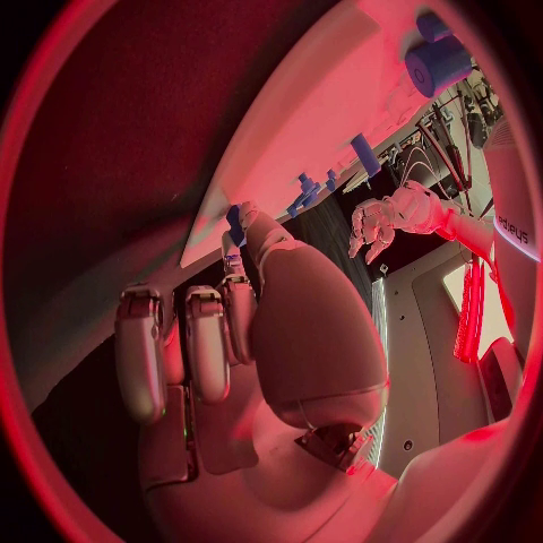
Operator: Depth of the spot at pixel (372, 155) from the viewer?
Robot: 107 millimetres
